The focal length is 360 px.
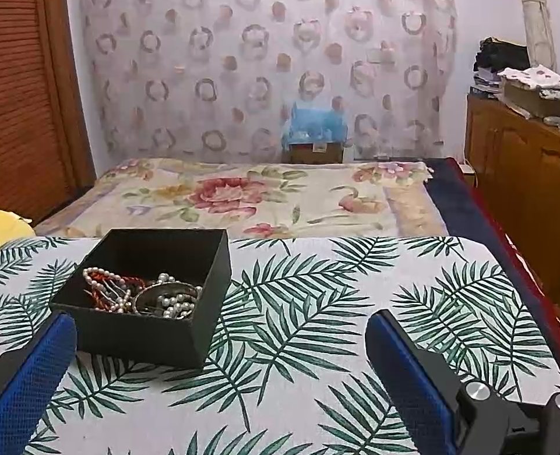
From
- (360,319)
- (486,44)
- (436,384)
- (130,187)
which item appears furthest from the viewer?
(486,44)

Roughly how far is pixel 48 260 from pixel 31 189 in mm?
880

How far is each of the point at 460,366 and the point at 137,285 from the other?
0.30m

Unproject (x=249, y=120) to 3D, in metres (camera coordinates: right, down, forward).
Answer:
(-0.173, -0.648, 2.107)

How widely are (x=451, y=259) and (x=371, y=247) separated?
96 mm

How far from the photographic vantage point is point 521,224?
1436mm

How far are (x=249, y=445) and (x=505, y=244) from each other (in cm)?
95.7

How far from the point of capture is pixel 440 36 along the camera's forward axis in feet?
5.74

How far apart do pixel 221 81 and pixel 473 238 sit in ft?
5.45

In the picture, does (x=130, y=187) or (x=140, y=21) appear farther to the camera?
(x=140, y=21)

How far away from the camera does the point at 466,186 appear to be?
120.0cm

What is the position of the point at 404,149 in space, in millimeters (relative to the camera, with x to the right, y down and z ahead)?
(774, -466, 2085)

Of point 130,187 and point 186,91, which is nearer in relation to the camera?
point 130,187

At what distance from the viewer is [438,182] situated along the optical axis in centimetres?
126.2

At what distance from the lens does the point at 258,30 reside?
72.91 inches

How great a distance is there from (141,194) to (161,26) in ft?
4.12

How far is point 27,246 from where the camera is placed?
0.42m

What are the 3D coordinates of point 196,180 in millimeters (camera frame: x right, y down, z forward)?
(-327, -183, 1375)

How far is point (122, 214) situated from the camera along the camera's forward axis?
43.30 inches

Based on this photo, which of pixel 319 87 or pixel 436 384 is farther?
pixel 319 87

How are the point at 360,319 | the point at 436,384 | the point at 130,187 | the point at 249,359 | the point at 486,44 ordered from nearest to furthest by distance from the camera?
1. the point at 436,384
2. the point at 249,359
3. the point at 360,319
4. the point at 130,187
5. the point at 486,44

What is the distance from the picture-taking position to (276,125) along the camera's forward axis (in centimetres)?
212.0

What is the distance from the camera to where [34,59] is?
978mm
